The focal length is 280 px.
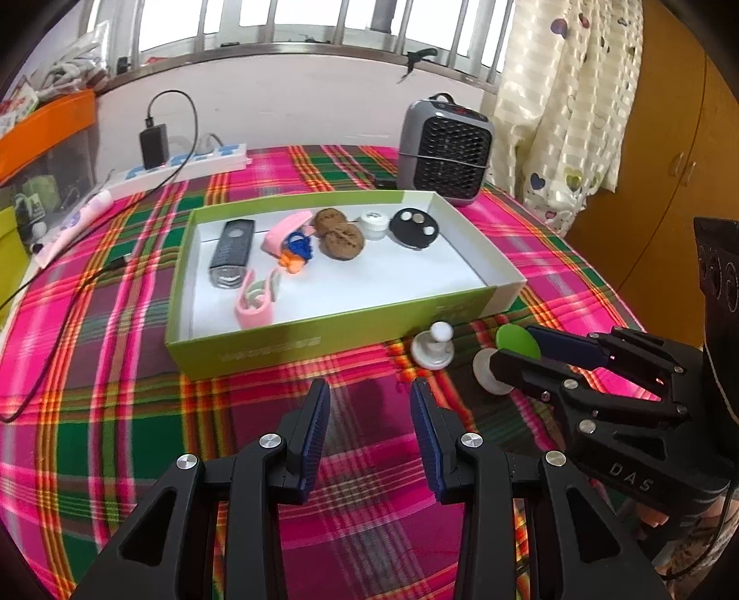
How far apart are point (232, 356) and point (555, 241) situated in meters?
0.427

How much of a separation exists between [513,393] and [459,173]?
0.255 metres

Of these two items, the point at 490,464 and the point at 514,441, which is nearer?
the point at 490,464

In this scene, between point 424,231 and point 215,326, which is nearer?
point 215,326

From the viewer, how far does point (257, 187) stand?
0.304m

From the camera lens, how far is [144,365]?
13.5 centimetres

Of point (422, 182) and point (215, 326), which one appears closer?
point (215, 326)

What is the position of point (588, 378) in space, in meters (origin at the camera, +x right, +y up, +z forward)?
(0.181, -0.054, 0.180)

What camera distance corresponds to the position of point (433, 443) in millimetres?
77

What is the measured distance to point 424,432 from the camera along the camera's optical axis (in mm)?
89

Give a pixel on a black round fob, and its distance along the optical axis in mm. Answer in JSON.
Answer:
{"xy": [414, 228], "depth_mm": 248}

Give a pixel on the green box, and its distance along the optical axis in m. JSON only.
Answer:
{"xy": [296, 343], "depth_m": 0.146}

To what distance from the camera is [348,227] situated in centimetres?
21.3

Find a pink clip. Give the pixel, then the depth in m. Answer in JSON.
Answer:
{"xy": [257, 299], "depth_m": 0.163}

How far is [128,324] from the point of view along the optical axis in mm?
151

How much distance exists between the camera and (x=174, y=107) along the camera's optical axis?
0.333 meters

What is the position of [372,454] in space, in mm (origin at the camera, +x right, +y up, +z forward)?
(1, -70, 130)

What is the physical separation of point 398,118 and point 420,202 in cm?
40.6

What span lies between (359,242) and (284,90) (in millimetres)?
450

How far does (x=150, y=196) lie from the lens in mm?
282

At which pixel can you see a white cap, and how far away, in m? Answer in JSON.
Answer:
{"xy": [373, 223], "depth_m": 0.241}
